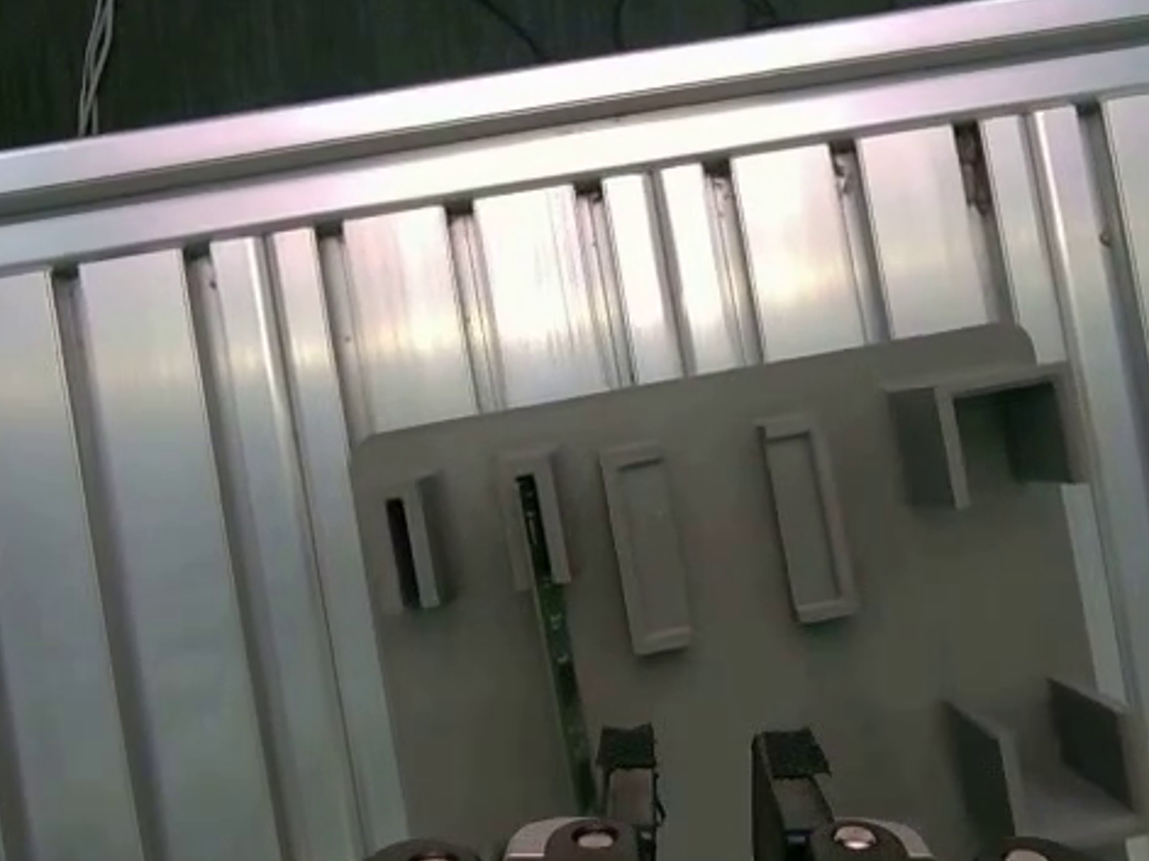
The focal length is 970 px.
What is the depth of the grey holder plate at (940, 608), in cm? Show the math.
Real size ≈ 20.5 cm
Opposite edges: (396, 731), (1078, 611)
Size in pixels = √((1078 − 396)² + (731 − 611)²) = 692 px
Distance from the camera = focal length × real size / size in pixels = 970 × 20.5 / 692 = 28.7 cm
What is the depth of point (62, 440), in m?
0.286
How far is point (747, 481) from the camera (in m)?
0.284
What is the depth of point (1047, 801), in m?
0.266
